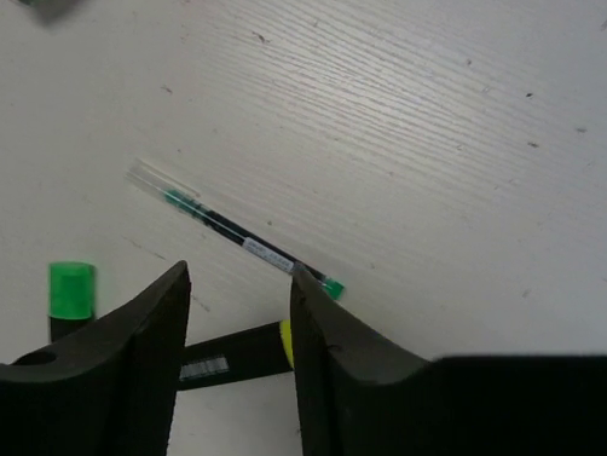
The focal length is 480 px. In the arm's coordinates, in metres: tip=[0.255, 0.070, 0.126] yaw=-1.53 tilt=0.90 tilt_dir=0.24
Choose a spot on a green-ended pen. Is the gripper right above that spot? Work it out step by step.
Green-ended pen: at (146, 177)
Spot straight below the gripper: (299, 247)
Offset right in the picture ~ -0.091 m
Offset up in the picture ~ 0.040 m
Picture right, in the arm's axes = (cos(yaw), sin(yaw)) = (cos(-1.53), sin(-1.53)) = (0.041, -0.999)
Picture up, in the arm's axes = (-sin(yaw), cos(yaw)) = (0.999, 0.041)
Move = offset right * picture right + offset up * picture up = -0.091 * (0.041, -0.999) + 0.040 * (0.999, 0.041) = (0.036, 0.093) m
Goal = tip + move = (0.255, 0.070) + (0.036, 0.093) = (0.291, 0.163) m
Distance to move = sqrt(0.036**2 + 0.093**2) = 0.100 m
Lined up (within 0.02 m)? 0.100 >= 0.02, so no
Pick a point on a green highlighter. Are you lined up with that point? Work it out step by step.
Green highlighter: at (71, 278)
Spot straight below the gripper: (299, 247)
Offset right in the picture ~ -0.134 m
Offset up in the picture ~ -0.021 m
Picture right, in the arm's axes = (cos(yaw), sin(yaw)) = (cos(-1.53), sin(-1.53)) = (0.041, -0.999)
Picture up, in the arm's axes = (-sin(yaw), cos(yaw)) = (0.999, 0.041)
Move = offset right * picture right + offset up * picture up = -0.134 * (0.041, -0.999) + (-0.021) * (0.999, 0.041) = (-0.026, 0.133) m
Goal = tip + move = (0.255, 0.070) + (-0.026, 0.133) = (0.229, 0.203) m
Distance to move = sqrt((-0.026)**2 + 0.133**2) = 0.136 m
Lined up (within 0.02 m)? 0.136 >= 0.02, so no
